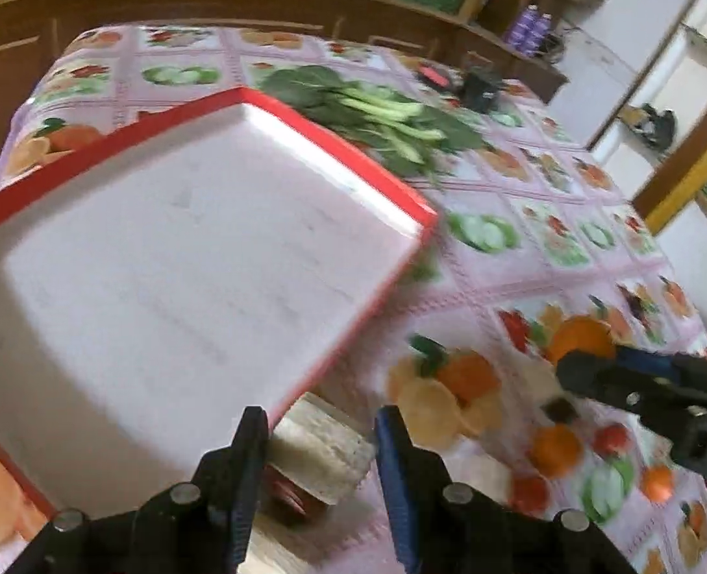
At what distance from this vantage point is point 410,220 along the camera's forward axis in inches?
11.81

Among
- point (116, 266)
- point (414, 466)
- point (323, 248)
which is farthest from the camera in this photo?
point (323, 248)

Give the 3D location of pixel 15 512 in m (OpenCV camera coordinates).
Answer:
(-0.144, 0.096, 0.104)

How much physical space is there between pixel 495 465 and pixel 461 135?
0.377 meters

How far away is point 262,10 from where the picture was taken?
949mm

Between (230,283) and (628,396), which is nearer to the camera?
(628,396)

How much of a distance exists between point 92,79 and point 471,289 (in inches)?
15.87

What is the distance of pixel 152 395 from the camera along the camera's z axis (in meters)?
0.162

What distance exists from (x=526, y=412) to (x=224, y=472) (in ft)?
0.741

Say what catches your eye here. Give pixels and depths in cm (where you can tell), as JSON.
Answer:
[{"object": "pale cream block", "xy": [322, 460], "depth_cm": 10.0}, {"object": "red tray", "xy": [170, 283], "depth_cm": 20.1}, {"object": "wooden cabinet", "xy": [1, 56]}]

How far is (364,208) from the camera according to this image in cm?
30.5

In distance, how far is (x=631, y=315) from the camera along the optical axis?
15.11 inches

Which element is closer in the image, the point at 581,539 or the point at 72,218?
the point at 581,539

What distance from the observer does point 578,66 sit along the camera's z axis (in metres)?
1.398

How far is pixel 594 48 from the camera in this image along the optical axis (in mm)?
1303

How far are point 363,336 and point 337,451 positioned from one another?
0.137 meters

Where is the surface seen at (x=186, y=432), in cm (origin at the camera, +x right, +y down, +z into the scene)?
(-7.5, 6.5, 16.0)

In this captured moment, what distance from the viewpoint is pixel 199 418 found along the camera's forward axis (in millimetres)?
166
